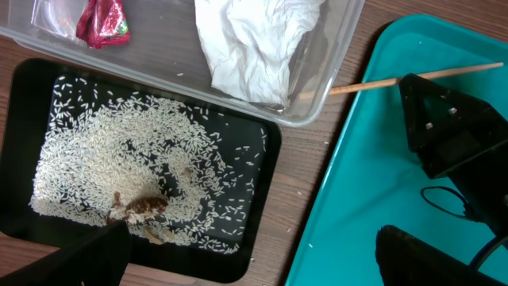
- how far ahead along the gripper direction is the black tray @ (187,260)
Answer in a sentence.
- The axial distance from the jaws to the black tray @ (187,260) is 149 mm.
- does the white napkin @ (251,30) fall within 90 mm of gripper tips
- no
- Would a 100 mm advance of the TCP along its approach vector fall short of the red wrapper @ (103,28)?
- yes
